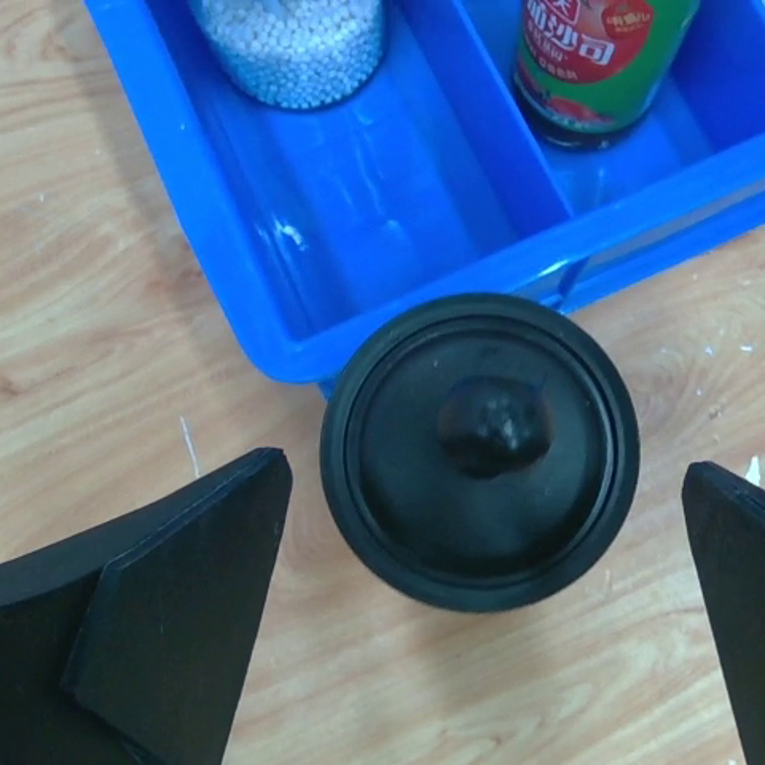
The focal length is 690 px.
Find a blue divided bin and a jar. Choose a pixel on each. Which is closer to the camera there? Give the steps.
Blue divided bin: pixel (383, 203), depth ≈ 24.9 cm
Jar: pixel (298, 48), depth ≈ 22.4 cm
Compare the depths: 22.4 < 24.9
Closer to the camera: jar
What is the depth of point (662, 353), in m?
0.249
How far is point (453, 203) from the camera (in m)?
0.250
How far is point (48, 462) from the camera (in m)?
0.229
